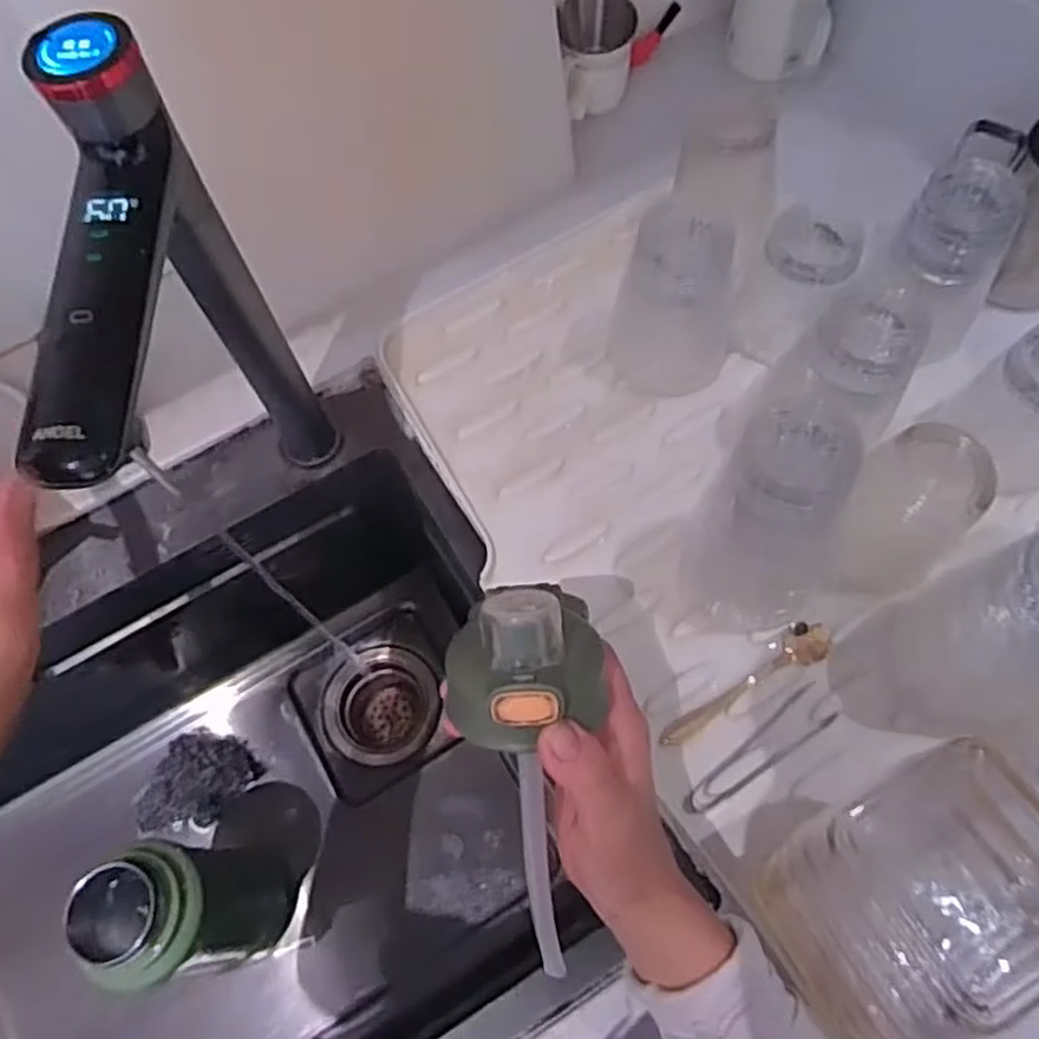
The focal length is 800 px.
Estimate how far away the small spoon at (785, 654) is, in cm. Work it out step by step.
Edges: (658, 737), (830, 634)
Real size across the view ≈ 12.6 cm
Apparent size = √((830 - 658)² + (737 - 634)²) = 200 px
Depth = focal length × real size / apparent size = 800 × 12.6 / 200 = 50.4 cm
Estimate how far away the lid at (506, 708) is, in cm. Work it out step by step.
Edges: (546, 585), (546, 973)
Real size across the view ≈ 17.1 cm
Apparent size = 973 - 585 = 388 px
Depth = focal length × real size / apparent size = 800 × 17.1 / 388 = 35.3 cm
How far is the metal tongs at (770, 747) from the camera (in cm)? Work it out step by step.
Edges: (683, 806), (830, 694)
Real size across the view ≈ 11.0 cm
Apparent size = √((830 - 683)² + (806 - 694)²) = 185 px
Depth = focal length × real size / apparent size = 800 × 11.0 / 185 = 47.6 cm
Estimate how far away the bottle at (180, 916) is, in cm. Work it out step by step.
Edges: (65, 936), (294, 873)
Real size across the view ≈ 17.1 cm
Apparent size = √((294 - 65)² + (936 - 873)²) = 238 px
Depth = focal length × real size / apparent size = 800 × 17.1 / 238 = 57.5 cm
